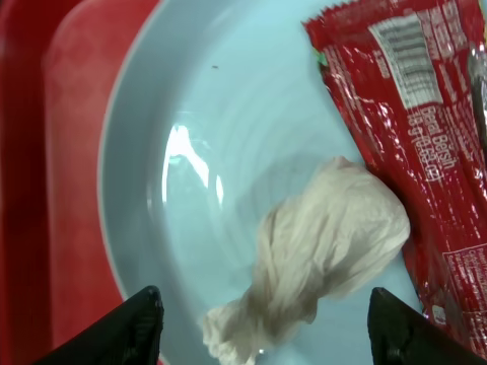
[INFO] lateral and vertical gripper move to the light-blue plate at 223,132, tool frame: 0.017m to the left, 0.034m up
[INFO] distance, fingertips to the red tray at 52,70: 0.148m
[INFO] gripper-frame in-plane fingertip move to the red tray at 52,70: 0.102m to the left, 0.055m up
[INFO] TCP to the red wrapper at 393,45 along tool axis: 0.046m
